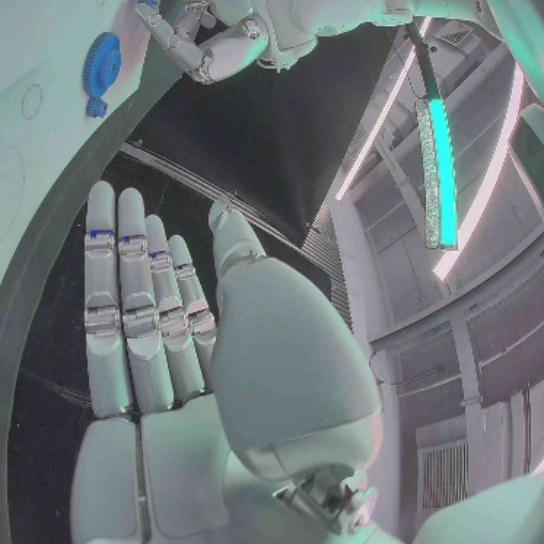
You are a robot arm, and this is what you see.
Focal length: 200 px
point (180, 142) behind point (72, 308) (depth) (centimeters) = 40.9
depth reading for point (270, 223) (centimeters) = 122.5
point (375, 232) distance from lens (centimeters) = 297.4
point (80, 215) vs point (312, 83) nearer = point (80, 215)
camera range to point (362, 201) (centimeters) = 317.7
